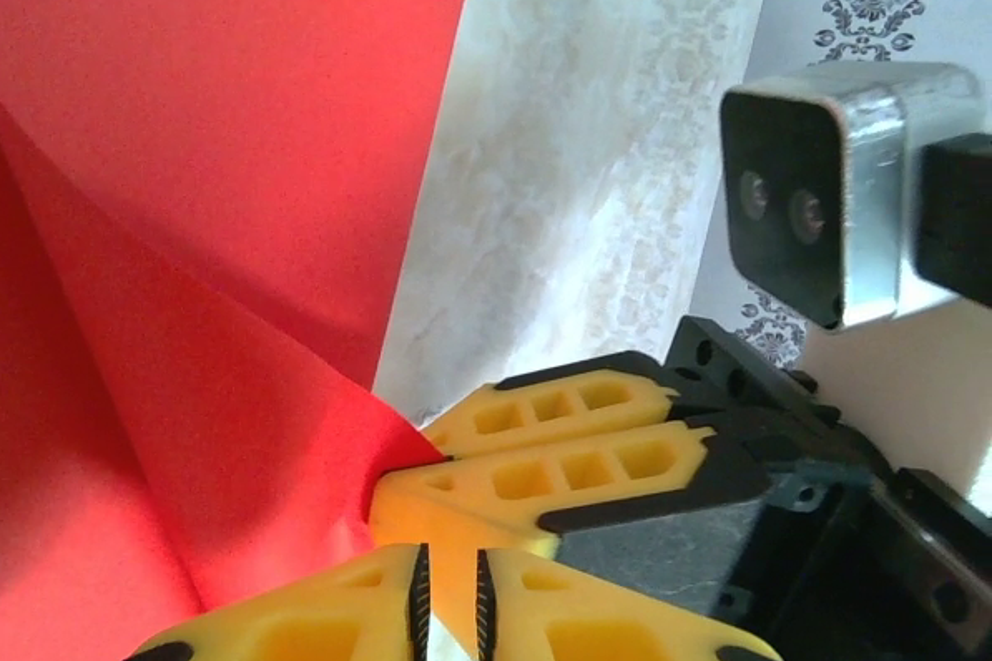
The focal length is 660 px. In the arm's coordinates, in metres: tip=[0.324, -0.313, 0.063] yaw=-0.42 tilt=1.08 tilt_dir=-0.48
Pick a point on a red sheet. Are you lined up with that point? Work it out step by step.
Red sheet: at (163, 440)
Spot straight below the gripper: (252, 488)
Error right in the image: about -0.011 m
Error up in the image: about 0.016 m
Image right, in the arm's axes = (cos(yaw), sin(yaw)) = (cos(-0.42), sin(-0.42)) = (0.913, -0.408)
Image up, in the arm's axes = (-sin(yaw), cos(yaw)) = (0.408, 0.913)
Move = error right * image right + error up * image up = -0.011 * (0.913, -0.408) + 0.016 * (0.408, 0.913) = (-0.004, 0.019) m
Target = tip + move = (0.324, -0.313) + (-0.004, 0.019) = (0.320, -0.294) m
Distance to move = sqrt((-0.004)^2 + 0.019^2) = 0.019 m
Lined up (within 0.02 m)? 0.019 < 0.02, so yes
